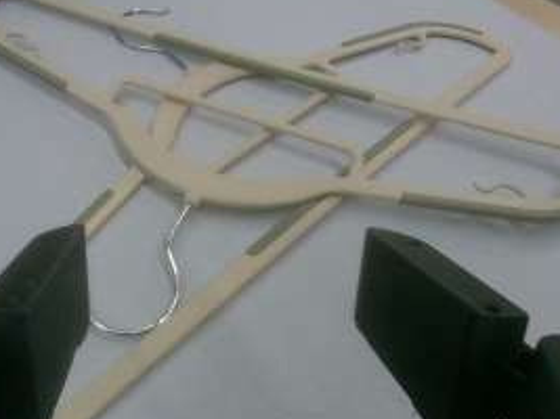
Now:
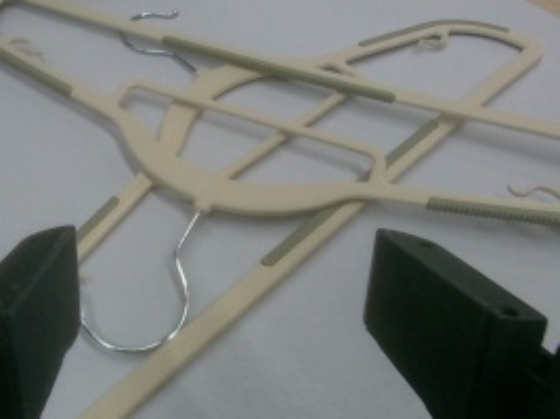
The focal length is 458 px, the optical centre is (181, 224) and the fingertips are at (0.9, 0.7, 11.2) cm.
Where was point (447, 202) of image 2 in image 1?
[419, 197]
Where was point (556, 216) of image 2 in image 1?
[517, 211]
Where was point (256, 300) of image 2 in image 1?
[242, 287]
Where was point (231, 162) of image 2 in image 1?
[220, 157]
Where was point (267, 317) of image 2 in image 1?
[252, 302]
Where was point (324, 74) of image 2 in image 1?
[308, 74]
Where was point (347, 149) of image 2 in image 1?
[328, 146]
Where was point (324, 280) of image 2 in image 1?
[304, 269]
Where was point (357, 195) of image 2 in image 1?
[336, 190]
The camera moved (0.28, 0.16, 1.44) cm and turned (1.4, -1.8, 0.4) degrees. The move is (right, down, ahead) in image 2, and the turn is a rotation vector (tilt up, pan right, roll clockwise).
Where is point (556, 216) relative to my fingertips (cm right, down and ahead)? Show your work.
Match in image 1: (517, 211)
Lens distortion: small
Corrected for the turn = (517, 211) rotated by (-1.4, 1.8, -0.4) degrees = (539, 220)
Shift in x = 539 − 556 = -17 px
Pixels from centre = 539 − 181 = 358 px
Depth = (focal length × move right − pixels from centre × move ahead) / shift = (458 × 0.28 − 358 × 1.44) / (-17) = (128.24 − 515.52) / (-17) = -387.28 / (-17) = 22.8 cm
Right of the camera ≈ 18.9 cm
Down from the camera ≈ -0.4 cm
Offset = (right, down, depth) − fingertips = (18.9, -0.4, 22.8) − (0.9, 0.7, 11.2) = (18.0, -1.1, 11.6) cm
Between the fingers? no
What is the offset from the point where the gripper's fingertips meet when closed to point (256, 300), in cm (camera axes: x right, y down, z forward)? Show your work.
Match in image 1: (242, 287)
Lens distortion: small
Corrected for the turn = (242, 287) rotated by (-1.4, 1.8, -0.4) degrees = (257, 298)
Shift in y = 298 − 300 = -2 px, too small to triangulate
Estimated depth ≈ 20.1 cm
Right of the camera = (x − centre x) × depth / focal length = (256 − 181) × 20.1 / 458 = 3.3 cm
Down from the camera = (y − centre y) × depth / focal length = (300 − 224) × 20.1 / 458 = 3.3 cm
Offset = (right, down, depth) − fingertips = (3.3, 3.3, 20.1) − (0.9, 0.7, 11.2) = (2.4, 2.6, 8.9) cm
Between the fingers? no
